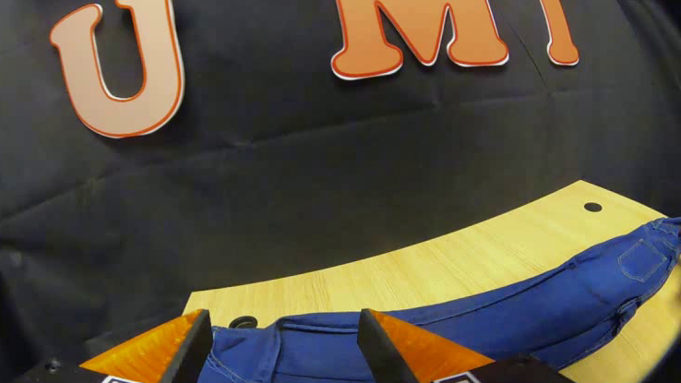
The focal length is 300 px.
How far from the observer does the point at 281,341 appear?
0.408 metres

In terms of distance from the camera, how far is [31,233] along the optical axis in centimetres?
35.4

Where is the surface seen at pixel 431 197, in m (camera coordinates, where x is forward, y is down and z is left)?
(0.594, 0.015, -0.190)

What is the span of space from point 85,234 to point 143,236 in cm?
14.0

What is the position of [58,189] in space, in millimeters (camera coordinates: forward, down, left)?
(387, -2, 551)

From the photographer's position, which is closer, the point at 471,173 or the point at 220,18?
the point at 220,18

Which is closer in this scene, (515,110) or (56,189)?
(56,189)

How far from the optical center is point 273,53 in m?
0.401

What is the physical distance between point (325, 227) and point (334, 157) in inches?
6.49

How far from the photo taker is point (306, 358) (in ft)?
1.250

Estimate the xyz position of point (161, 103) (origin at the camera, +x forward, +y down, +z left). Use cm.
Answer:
(39.2, -16.4, 28.3)

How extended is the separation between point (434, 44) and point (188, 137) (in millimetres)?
457

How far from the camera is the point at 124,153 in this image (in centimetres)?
42.3

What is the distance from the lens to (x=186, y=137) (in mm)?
436

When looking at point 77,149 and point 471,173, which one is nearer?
point 77,149

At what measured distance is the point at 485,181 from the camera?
23.67 inches

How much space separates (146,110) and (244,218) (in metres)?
0.289

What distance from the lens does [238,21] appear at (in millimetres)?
364

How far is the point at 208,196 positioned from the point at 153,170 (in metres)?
0.116

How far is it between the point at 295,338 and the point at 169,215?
34.9 centimetres

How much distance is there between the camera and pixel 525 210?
659mm
